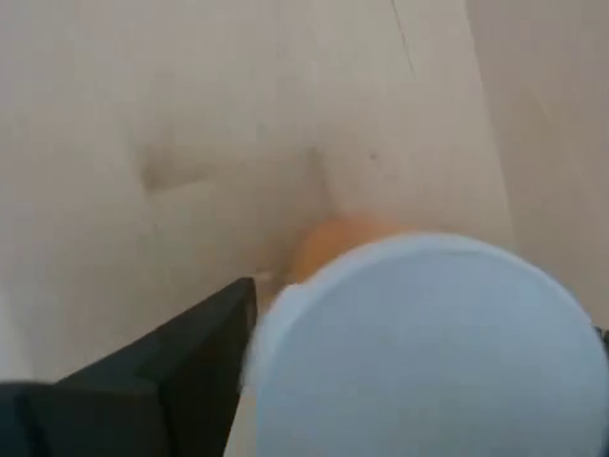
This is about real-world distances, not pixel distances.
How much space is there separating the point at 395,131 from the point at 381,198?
0.02 meters

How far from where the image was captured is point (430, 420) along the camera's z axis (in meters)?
0.06

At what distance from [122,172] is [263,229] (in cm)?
4.0

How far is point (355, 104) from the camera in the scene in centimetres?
10.7

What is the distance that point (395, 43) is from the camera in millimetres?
105

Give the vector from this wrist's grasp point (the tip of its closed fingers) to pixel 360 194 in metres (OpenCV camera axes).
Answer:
(0.001, -0.027, 0.002)

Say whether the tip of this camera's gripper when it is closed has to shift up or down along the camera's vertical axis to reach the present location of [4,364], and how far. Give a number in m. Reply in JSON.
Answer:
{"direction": "down", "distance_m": 0.020}

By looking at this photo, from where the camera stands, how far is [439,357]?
0.06 m

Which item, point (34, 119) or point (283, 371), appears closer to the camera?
point (283, 371)

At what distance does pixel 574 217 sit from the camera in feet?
0.37

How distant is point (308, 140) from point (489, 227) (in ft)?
0.18

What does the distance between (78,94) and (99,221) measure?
0.03 metres

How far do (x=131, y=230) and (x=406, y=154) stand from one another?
0.251ft

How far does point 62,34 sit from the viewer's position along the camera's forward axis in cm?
10.3

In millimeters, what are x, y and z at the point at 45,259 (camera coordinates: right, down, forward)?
(-70, 8, 112)

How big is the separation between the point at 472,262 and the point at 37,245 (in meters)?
0.11

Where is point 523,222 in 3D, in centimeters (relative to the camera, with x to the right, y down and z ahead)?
(6.2, -0.2, 11.3)

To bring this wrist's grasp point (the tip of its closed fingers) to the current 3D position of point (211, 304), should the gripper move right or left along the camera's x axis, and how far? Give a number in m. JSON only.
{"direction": "left", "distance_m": 0.033}

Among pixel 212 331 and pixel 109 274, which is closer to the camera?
pixel 212 331

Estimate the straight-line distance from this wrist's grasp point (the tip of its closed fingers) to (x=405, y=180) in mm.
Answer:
34

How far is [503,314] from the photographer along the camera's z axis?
0.06 meters

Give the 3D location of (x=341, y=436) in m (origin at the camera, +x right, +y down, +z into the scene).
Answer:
(0.006, 0.031, 0.060)

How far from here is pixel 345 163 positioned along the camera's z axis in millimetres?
110

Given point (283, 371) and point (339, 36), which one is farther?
point (339, 36)

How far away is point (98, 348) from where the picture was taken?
0.12m
